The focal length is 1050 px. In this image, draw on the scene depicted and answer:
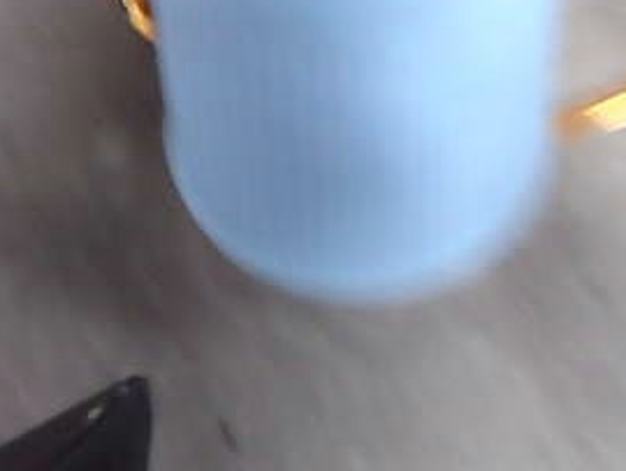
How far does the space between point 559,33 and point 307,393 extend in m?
0.120

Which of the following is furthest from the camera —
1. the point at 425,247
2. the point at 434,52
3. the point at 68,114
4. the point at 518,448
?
the point at 68,114

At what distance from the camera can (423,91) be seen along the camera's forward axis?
168 mm

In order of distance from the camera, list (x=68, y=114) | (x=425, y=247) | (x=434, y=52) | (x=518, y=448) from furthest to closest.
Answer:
(x=68, y=114) → (x=518, y=448) → (x=425, y=247) → (x=434, y=52)

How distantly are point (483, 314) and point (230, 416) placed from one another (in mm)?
67

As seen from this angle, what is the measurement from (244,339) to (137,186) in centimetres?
4.8

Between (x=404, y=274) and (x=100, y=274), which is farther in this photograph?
(x=100, y=274)

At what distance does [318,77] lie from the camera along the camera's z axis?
164mm

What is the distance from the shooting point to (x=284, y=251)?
21.7 cm

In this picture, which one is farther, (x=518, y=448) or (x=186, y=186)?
(x=518, y=448)

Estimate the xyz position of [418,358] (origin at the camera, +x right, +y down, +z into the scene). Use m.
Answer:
(0.026, 0.031, 0.264)

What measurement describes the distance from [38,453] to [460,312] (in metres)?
0.166

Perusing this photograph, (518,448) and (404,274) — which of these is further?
(518,448)

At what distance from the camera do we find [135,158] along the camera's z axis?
0.914ft

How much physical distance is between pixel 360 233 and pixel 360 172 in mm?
20

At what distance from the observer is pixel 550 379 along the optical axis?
0.261 metres

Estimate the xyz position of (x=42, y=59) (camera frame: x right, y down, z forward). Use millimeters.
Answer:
(-69, -46, 286)

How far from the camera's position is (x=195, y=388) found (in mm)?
263

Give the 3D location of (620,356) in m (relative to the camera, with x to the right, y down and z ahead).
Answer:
(0.078, 0.031, 0.262)

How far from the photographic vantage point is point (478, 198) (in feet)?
0.673

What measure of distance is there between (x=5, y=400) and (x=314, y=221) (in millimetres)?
102

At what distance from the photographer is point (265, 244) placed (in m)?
0.218

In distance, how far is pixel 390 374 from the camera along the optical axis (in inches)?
10.35
